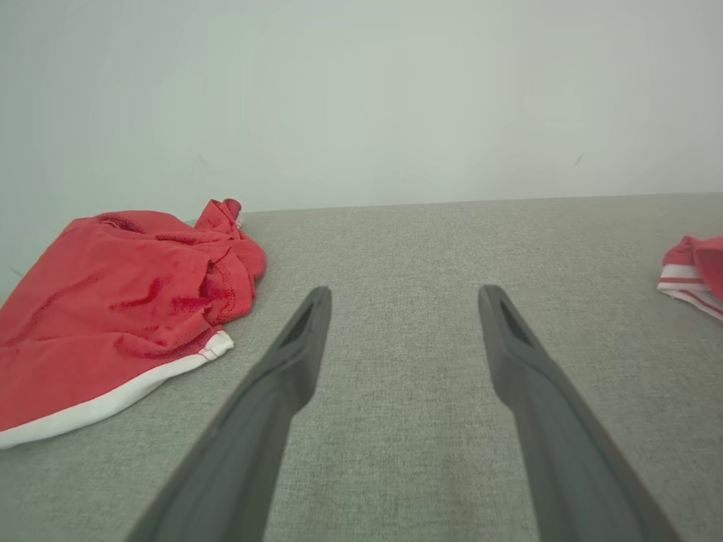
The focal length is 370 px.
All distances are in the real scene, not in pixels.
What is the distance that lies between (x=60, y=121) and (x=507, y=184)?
2.270ft

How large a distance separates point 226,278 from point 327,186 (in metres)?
0.354

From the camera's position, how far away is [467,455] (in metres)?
0.166

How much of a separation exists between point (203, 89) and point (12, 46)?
275 millimetres

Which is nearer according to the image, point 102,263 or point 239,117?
point 102,263

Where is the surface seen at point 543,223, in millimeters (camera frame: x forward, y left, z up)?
(338, -175, 46)

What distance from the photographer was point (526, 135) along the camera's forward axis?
0.527 m

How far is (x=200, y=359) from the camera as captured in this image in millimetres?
233

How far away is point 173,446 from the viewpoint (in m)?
0.194

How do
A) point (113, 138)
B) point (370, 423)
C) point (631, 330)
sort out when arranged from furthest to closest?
point (113, 138)
point (631, 330)
point (370, 423)

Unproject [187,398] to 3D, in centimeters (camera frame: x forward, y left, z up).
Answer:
(21.8, 10.1, -7.5)

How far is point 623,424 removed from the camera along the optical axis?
164 mm

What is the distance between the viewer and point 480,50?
0.481 m

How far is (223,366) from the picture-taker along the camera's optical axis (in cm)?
23.4

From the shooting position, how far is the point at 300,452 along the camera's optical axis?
0.594ft

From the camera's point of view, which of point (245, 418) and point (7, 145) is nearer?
point (245, 418)

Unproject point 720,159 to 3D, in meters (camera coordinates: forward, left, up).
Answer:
(0.507, -0.563, 0.178)

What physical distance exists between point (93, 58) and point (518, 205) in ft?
1.994

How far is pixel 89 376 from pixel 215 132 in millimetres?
447

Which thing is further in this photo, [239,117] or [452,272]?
[239,117]

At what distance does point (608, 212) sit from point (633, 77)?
0.908 ft

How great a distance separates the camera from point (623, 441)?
158mm

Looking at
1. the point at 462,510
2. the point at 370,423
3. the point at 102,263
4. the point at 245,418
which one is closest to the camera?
the point at 245,418
